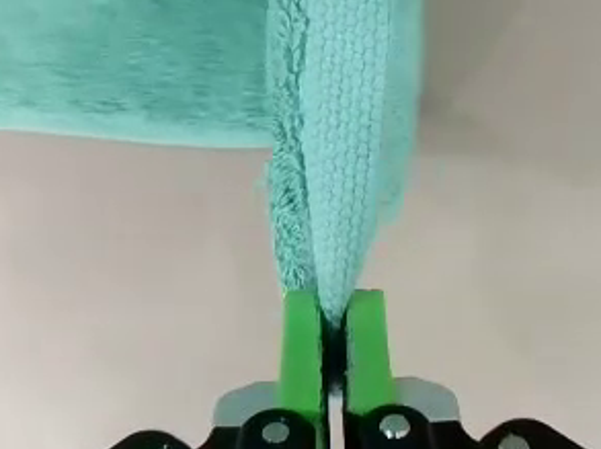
[request] Tell me the distance between the spot at pixel (458, 23) and the spot at pixel (68, 201).
[A] 0.270 metres
[B] 0.153 metres
[reply] [B]
[request] what depth is the spot at pixel (105, 343) at
[A] 0.141 metres
[B] 0.299 metres
[reply] [B]
[request] Is the spot at pixel (68, 201) further away from the camera than the spot at pixel (247, 50)?
[A] No
[B] Yes
[reply] [B]
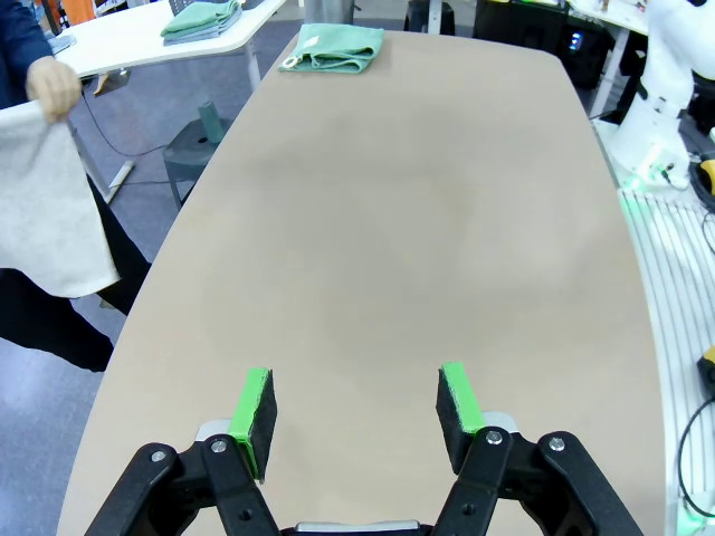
[request] Tell me the distance between the mint green towel @ (333, 47) and the spot at pixel (114, 73).
[A] 6.284 metres
[B] 3.178 metres
[reply] [B]
[request] what depth is the spot at pixel (114, 73) at
[A] 2.744 metres
[B] 1.404 metres
[reply] [A]
[request] Is the spot at pixel (552, 350) further away from the camera than the mint green towel @ (333, 47)?
[A] No
[B] Yes
[reply] [A]
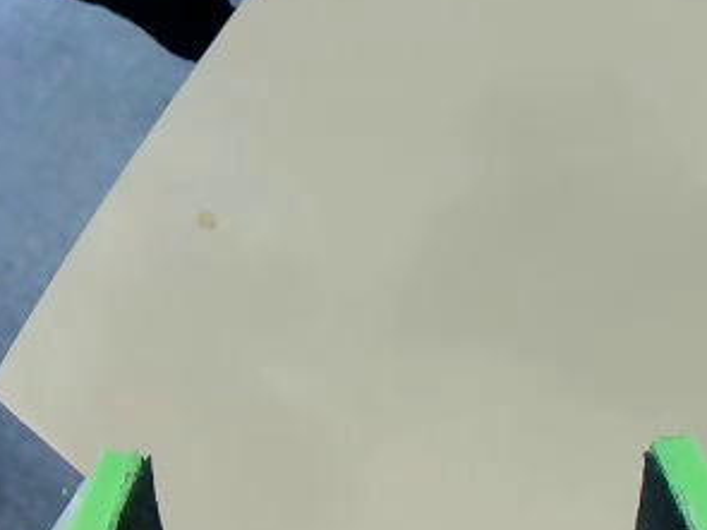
[request] Tell me the distance between the spot at pixel (367, 408) and the spot at pixel (665, 320).
[A] 0.557 metres
[B] 0.258 metres
[C] 2.590 metres
[D] 1.201 metres
[reply] [B]
[request] what depth is the spot at pixel (665, 320) at
[A] 0.686 metres
[B] 2.918 metres
[C] 1.112 metres
[D] 1.801 metres
[reply] [A]
